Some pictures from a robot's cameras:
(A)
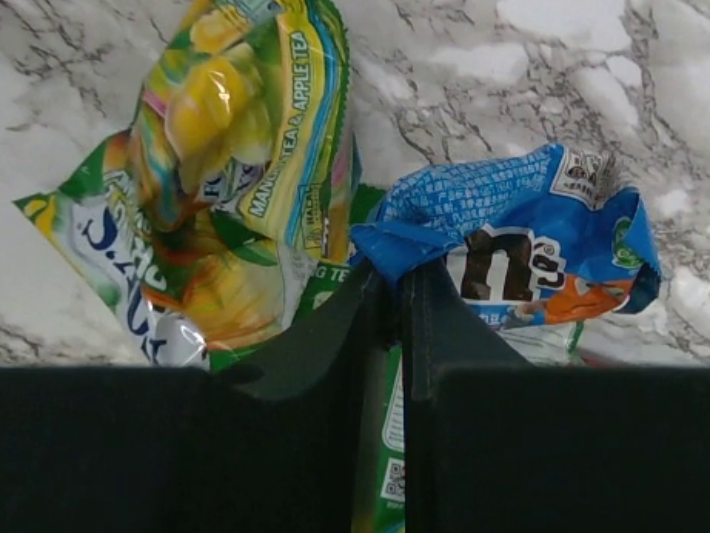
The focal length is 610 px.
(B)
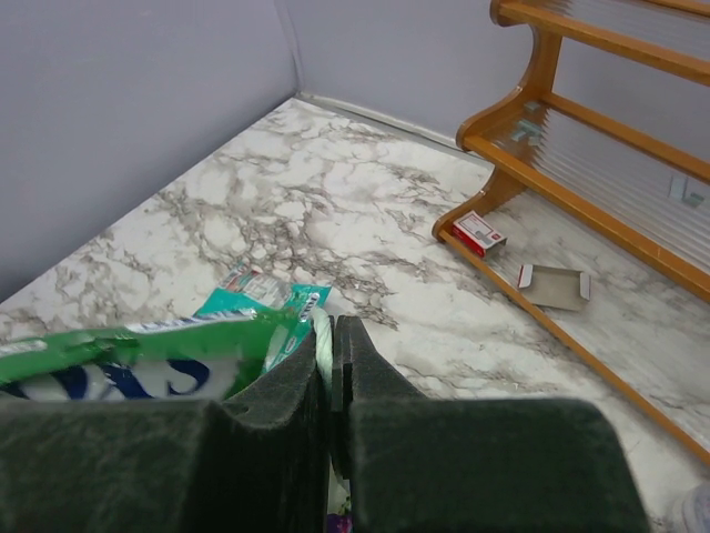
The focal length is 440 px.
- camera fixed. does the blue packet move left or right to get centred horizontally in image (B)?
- Right.
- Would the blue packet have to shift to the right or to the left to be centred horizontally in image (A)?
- Left.
